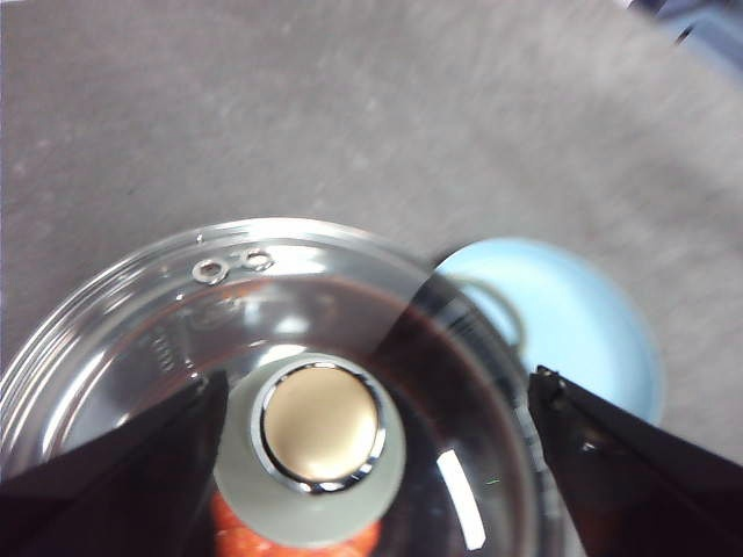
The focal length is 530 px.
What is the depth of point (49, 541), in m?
0.070
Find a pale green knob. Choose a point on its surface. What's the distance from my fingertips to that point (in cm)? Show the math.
Where the fingertips would meet: at (379, 385), depth ≈ 13.3 cm
Pale green knob: at (315, 446), depth ≈ 17.5 cm
Forward = object depth - fingertip depth = 17.5 - 13.3 = 4.2 cm
Right of the fingertips ≈ -2.2 cm
Down from the fingertips ≈ 2.9 cm
Straight-line distance = sqrt(forward^2 + right^2 + down^2) = sqrt(4.2^2 + (-2.2)^2 + 2.9^2) = 5.6 cm
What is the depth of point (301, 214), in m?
0.475
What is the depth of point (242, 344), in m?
0.311
